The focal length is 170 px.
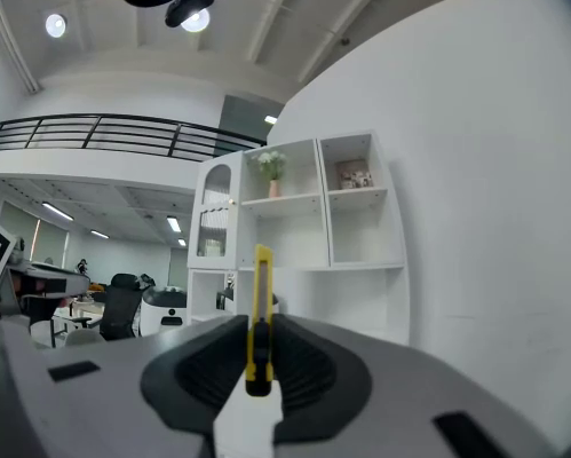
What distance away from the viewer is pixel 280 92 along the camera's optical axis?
11.779ft

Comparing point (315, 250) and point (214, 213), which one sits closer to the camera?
point (214, 213)

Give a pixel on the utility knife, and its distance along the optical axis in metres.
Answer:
[261,316], 0.105 metres

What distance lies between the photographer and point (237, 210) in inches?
31.81

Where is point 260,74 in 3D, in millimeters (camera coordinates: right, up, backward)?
(-508, 3795, -3384)

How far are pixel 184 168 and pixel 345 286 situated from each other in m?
2.419

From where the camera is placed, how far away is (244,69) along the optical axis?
316.1cm

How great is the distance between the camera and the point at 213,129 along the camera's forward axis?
2.622 metres

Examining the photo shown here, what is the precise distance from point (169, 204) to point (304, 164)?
2.997 m

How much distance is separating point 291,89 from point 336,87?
11.122 ft

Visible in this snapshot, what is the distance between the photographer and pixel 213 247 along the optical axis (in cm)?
79.8

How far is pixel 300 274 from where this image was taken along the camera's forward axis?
158.1 cm

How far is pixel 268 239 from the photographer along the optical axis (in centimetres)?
100.3

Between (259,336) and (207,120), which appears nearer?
(259,336)

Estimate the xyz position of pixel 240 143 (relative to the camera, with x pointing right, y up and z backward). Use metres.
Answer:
(-0.803, 1.597, -2.946)

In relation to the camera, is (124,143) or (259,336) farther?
(124,143)

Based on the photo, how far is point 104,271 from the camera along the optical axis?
4.271 meters

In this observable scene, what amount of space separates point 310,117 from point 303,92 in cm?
62.9
